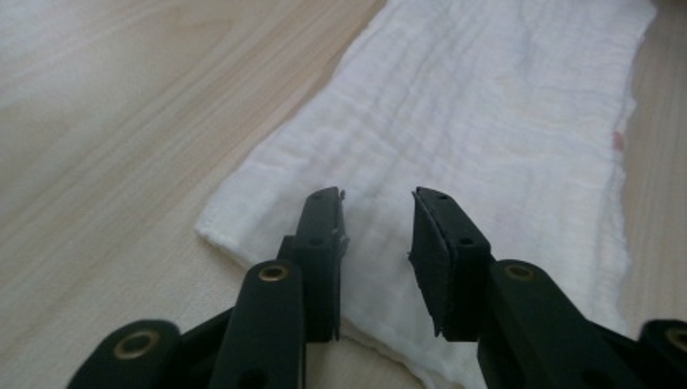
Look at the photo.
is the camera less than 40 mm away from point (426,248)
Nope
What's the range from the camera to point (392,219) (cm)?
The camera is 11.4 cm from point (392,219).
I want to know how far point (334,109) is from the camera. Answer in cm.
It's about 14.6 cm away.
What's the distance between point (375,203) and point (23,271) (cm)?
Straight line: 10.6 cm.
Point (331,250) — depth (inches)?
2.9 in from the camera.
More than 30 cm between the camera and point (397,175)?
Nope
